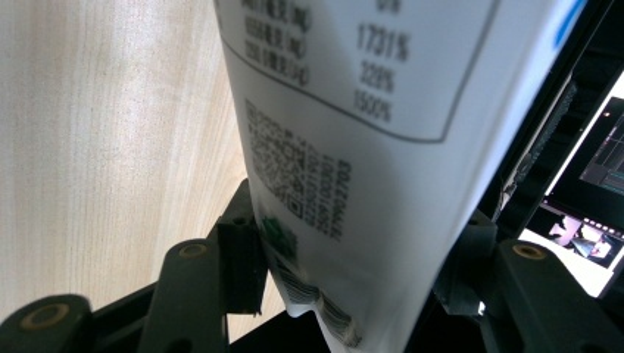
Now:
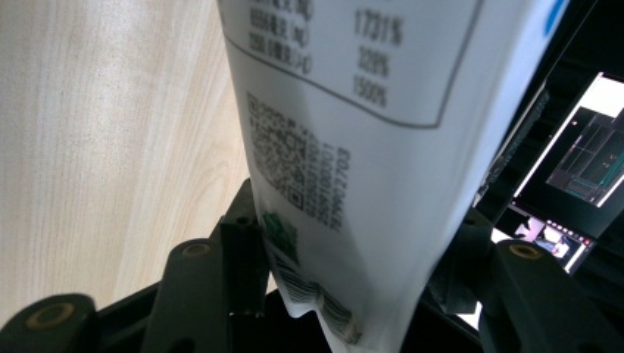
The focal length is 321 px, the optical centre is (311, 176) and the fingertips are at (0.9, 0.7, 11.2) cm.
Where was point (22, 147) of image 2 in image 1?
[57, 163]
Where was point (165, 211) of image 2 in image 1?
[192, 221]
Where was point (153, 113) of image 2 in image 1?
[177, 125]
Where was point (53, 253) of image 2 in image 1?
[88, 266]
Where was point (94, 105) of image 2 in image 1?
[122, 119]
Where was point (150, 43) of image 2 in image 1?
[172, 56]
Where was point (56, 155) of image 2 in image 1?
[88, 169]
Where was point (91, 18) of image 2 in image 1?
[117, 35]
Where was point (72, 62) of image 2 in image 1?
[101, 79]
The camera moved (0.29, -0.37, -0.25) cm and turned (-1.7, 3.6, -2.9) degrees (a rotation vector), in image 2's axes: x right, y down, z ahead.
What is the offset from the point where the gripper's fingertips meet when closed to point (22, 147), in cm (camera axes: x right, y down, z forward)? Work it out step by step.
Same point in image 1: (57, 163)
Lens distortion: small
Without the rotation = (57, 163) rotated by (1.7, -3.6, 2.9) degrees = (23, 138)
Disparity in y = 138 - 147 = -9 px, too small to triangulate
Depth ≈ 14.8 cm
Right of the camera = (x - centre x) × depth / focal length = (22 - 311) × 14.8 / 321 = -13.3 cm
Down from the camera = (y - centre y) × depth / focal length = (147 - 176) × 14.8 / 321 = -1.3 cm
Offset = (right, down, depth) - fingertips = (-13.3, -1.3, 14.8) - (0.9, 0.7, 11.2) = (-14.2, -2.0, 3.6) cm
Between the fingers? no
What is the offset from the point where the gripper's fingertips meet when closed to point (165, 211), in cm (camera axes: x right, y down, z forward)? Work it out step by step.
Same point in image 1: (192, 221)
Lens distortion: small
Without the rotation = (192, 221) rotated by (1.7, -3.6, 2.9) degrees = (167, 206)
Disparity in y = 206 - 211 = -5 px, too small to triangulate
Depth ≈ 23.4 cm
Right of the camera = (x - centre x) × depth / focal length = (165 - 311) × 23.4 / 321 = -10.6 cm
Down from the camera = (y - centre y) × depth / focal length = (211 - 176) × 23.4 / 321 = 2.6 cm
Offset = (right, down, depth) - fingertips = (-10.6, 2.6, 23.4) - (0.9, 0.7, 11.2) = (-11.5, 1.9, 12.2) cm
Between the fingers? no
